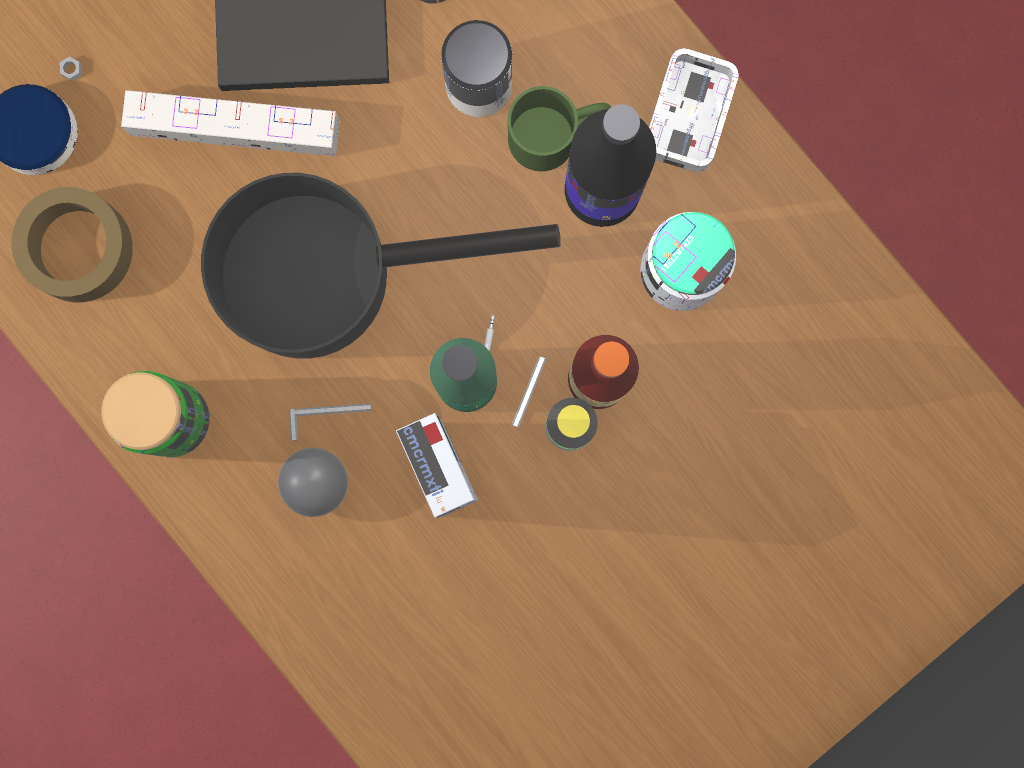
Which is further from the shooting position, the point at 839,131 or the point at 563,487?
the point at 839,131

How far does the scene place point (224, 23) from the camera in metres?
1.721

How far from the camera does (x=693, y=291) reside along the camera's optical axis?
5.267 ft

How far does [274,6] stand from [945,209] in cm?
119.3

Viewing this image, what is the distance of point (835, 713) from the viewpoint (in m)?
1.697

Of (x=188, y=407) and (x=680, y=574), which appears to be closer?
(x=188, y=407)

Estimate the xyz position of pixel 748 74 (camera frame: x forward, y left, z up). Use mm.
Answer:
(2550, -345, 452)

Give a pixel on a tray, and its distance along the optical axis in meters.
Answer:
(692,109), 1.736 meters

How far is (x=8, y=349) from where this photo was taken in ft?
8.272

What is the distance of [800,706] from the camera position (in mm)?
1698

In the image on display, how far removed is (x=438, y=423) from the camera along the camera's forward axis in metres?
1.532

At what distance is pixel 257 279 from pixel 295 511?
0.773ft

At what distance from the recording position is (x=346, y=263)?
1724 millimetres

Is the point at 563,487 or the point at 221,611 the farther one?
the point at 221,611

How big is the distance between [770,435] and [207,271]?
568 mm

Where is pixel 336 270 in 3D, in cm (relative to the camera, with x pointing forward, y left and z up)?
(172.4, 17.3, 11.2)

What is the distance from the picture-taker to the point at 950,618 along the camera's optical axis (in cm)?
170.4

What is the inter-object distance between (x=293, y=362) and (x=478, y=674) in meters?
0.355

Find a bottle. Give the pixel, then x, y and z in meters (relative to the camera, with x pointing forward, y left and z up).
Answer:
(603, 371), at (1.489, -0.078, 0.011)
